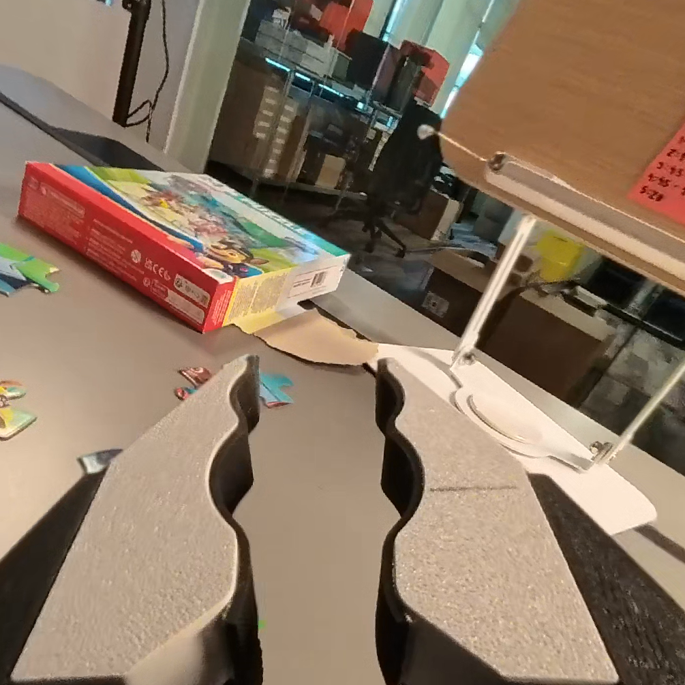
Could you tell me how far apart the spot at (186, 480) and the spot at (563, 207) really are?
[A] 34 centimeters [B] 64 centimeters
Answer: A
The spot at (239, 366) — depth?
[A] 3 centimeters [B] 13 centimeters [C] 7 centimeters
Answer: B
is the spot at (187, 638) closer than 13 centimeters to the camera
[A] Yes [B] No
Answer: A
What's the depth of the spot at (305, 489) in this frame?
[A] 47 centimeters [B] 27 centimeters
Answer: B
In this picture, how far from the camera is the spot at (370, 24)?
[A] 291 centimeters [B] 530 centimeters [C] 159 centimeters
Answer: B
farther from camera: the spot at (186, 480) or the spot at (318, 0)?
[A] the spot at (186, 480) [B] the spot at (318, 0)
Answer: B
So how far away from us is the spot at (563, 207) in this picture?
[A] 23 centimeters [B] 37 centimeters [C] 15 centimeters [D] 60 centimeters
Answer: B
